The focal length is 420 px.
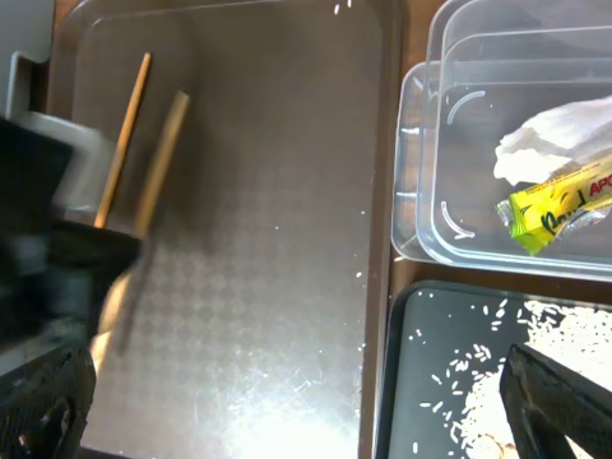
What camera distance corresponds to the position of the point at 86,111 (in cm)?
36.2

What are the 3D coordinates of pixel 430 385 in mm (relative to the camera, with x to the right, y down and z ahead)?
(87, 109, 291)

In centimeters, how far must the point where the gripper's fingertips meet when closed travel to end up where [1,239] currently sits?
17.8

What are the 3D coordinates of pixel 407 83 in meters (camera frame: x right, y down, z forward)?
(0.072, -0.104, 0.295)

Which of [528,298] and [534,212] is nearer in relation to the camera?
[534,212]

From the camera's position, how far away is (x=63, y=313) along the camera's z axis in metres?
0.215

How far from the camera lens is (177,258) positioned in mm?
338

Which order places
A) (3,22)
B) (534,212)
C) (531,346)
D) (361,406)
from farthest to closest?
(3,22) → (361,406) → (531,346) → (534,212)

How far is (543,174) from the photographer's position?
25.0 centimetres

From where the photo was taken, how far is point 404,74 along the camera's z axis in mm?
300

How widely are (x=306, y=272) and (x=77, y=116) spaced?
25.2 cm

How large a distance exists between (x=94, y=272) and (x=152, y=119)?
175mm

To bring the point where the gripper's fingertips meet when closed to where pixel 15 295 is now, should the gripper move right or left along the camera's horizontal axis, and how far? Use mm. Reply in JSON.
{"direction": "left", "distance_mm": 139}

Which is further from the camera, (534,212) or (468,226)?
(468,226)

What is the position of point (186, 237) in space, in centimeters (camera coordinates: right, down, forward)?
(-9.8, 0.7, 33.7)

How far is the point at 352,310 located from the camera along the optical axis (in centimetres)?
30.5

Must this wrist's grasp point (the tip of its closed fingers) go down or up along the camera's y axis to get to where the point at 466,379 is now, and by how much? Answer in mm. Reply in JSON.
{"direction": "down", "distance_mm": 68}

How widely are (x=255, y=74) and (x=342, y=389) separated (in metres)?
0.251

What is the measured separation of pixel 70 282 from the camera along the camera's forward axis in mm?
212

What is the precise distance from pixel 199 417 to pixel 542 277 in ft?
0.902

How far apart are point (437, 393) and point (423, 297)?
0.218ft

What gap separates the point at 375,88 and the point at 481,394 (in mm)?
227

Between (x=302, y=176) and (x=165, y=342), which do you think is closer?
(x=302, y=176)

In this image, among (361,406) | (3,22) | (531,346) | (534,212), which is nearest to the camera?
(534,212)

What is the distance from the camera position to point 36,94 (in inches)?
14.58

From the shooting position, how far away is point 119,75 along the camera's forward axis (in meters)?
0.356

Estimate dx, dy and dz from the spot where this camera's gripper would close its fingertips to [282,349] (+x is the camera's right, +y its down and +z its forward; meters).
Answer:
(-0.015, 0.057, 0.221)
